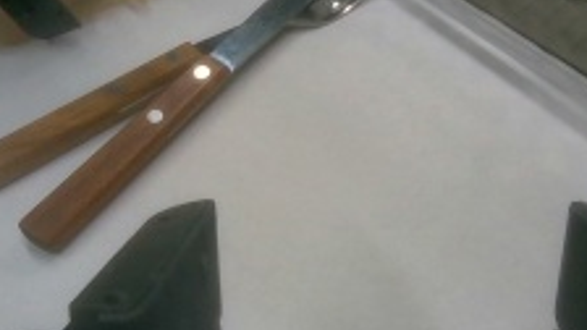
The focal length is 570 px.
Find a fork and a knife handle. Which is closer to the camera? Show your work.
Fork: pixel (61, 129), depth ≈ 21.9 cm
Knife handle: pixel (69, 208), depth ≈ 19.7 cm
Depths: 19.7 < 21.9
Closer: knife handle
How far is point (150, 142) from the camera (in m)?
0.212
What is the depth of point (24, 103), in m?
0.244
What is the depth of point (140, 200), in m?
0.210
